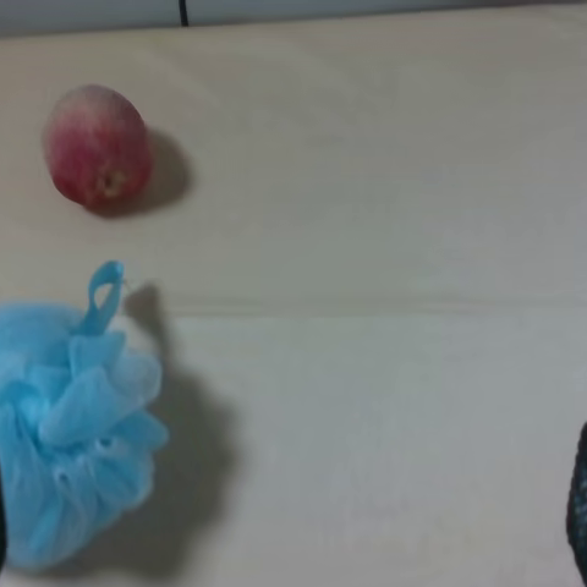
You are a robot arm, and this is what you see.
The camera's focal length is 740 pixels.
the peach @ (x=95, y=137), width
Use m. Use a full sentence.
Edge to edge, the peach @ (x=95, y=137) spans 0.063 m.
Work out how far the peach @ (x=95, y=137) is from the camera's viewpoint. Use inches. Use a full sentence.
The range from the camera to the peach @ (x=95, y=137) is 17.6 in.
